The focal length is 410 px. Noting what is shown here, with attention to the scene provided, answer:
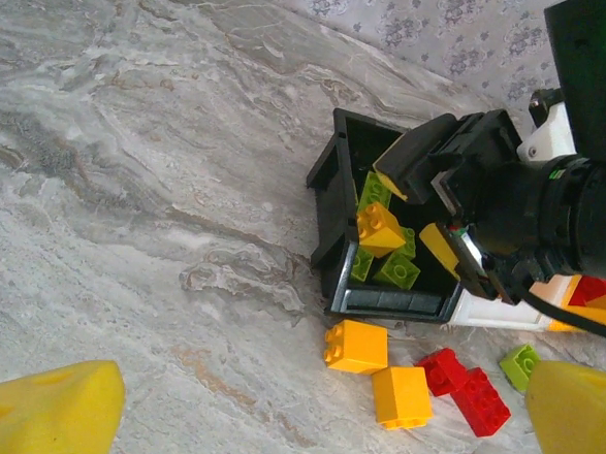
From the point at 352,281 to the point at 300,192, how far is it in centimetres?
12.3

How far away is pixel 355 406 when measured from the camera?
0.32 meters

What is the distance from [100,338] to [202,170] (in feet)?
0.56

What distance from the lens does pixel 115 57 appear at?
0.41m

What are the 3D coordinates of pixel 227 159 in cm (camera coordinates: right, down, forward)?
(-7.3, -6.6, 39.7)

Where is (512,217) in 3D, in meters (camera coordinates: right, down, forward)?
(0.105, -0.005, 0.199)

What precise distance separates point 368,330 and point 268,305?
8.3 centimetres

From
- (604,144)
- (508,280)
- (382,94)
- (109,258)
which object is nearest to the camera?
(604,144)

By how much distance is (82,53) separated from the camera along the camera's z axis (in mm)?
399

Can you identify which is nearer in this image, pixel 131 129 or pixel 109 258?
pixel 109 258

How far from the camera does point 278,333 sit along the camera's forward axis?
327 millimetres

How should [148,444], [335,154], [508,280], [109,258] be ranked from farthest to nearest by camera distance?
[335,154], [109,258], [148,444], [508,280]

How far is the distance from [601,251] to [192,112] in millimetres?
364

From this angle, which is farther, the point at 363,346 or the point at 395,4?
the point at 395,4

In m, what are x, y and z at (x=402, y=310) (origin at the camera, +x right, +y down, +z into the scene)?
(0.084, 0.070, 0.339)

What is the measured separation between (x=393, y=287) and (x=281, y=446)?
0.15m

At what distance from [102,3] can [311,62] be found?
24.3 centimetres

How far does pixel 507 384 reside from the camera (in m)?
0.38

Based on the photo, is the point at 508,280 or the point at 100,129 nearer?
the point at 508,280

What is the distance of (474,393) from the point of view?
34.0cm

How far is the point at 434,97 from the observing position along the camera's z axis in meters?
0.59

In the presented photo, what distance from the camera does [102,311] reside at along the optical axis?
0.951ft

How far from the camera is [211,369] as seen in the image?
0.29 m
